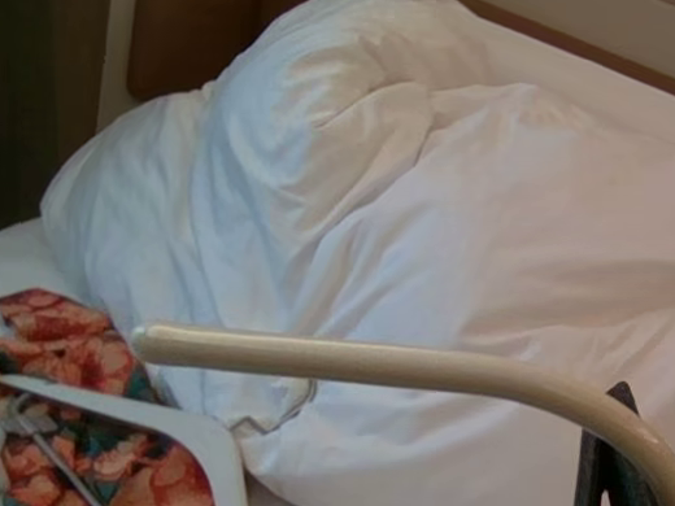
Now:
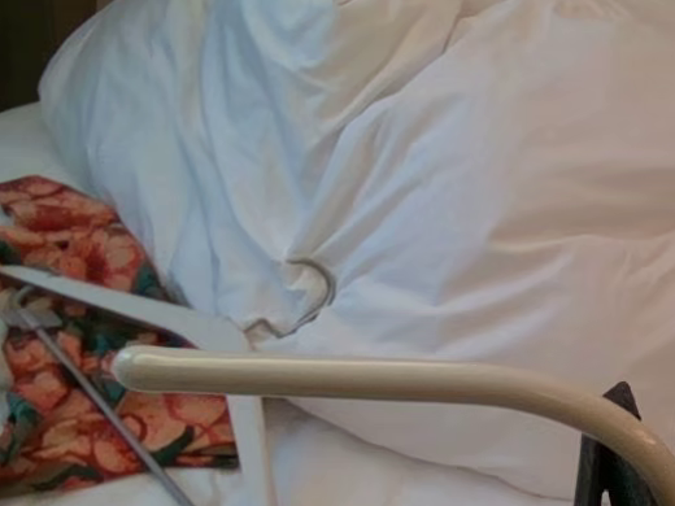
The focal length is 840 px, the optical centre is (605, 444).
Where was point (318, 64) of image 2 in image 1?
[297, 181]
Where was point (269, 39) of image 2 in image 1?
[252, 159]
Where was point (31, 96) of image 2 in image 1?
[34, 213]
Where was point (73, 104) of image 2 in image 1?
[72, 220]
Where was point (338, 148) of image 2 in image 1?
[318, 255]
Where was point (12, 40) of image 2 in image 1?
[18, 158]
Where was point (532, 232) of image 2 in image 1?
[502, 326]
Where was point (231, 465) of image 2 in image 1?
out of view
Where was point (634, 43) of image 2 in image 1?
[594, 147]
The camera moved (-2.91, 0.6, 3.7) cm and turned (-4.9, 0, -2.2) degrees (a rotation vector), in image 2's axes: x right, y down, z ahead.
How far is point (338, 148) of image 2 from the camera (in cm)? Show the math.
Match in image 1: (318, 255)
Lens distortion: small
With the camera's turn undone = (318, 255) rotated by (4.9, 0, 2.2) degrees = (320, 167)
Shift in y = 167 - 148 = 19 px
Pixels from centre = 167 - 444 = -277 px
Depth = (focal length * move down - pixels from centre * move ahead) / shift = (840 * 0.6 - (-277) * 3.7) / 19 = (504 - (-1024.9)) / 19 = 1528.9 / 19 = 80.5 cm
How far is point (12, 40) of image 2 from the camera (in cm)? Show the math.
Match in image 1: (18, 158)
Lens distortion: too large to triangulate
Depth by eye ≈ 166.7 cm
